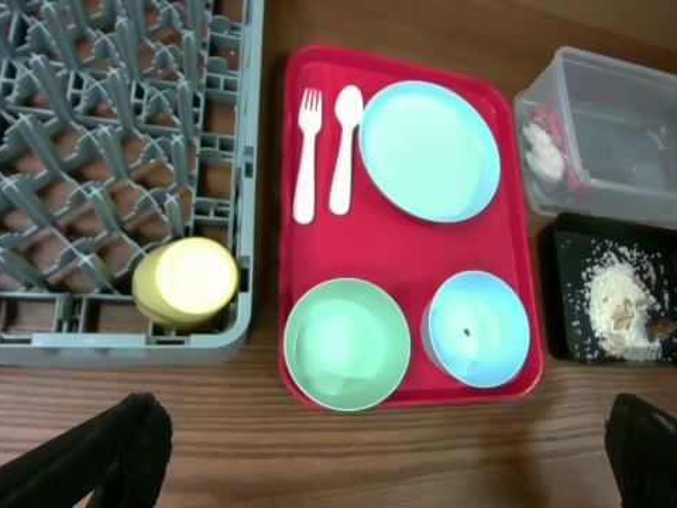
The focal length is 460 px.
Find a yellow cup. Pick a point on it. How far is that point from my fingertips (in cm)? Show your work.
Where the fingertips would meet: at (384, 416), depth ≈ 9.5 cm
Yellow cup: at (186, 280), depth ≈ 32.8 cm
Forward = object depth − fingertip depth = 32.8 − 9.5 = 23.3 cm
Right of the fingertips ≈ -14.4 cm
Down from the fingertips ≈ -1.6 cm
Straight-line distance = √(forward² + right² + down²) = √(23.3² + (-14.4)² + (-1.6)²) = 27.4 cm
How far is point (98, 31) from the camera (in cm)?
43.6
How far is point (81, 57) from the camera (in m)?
0.447
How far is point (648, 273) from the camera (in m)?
0.633
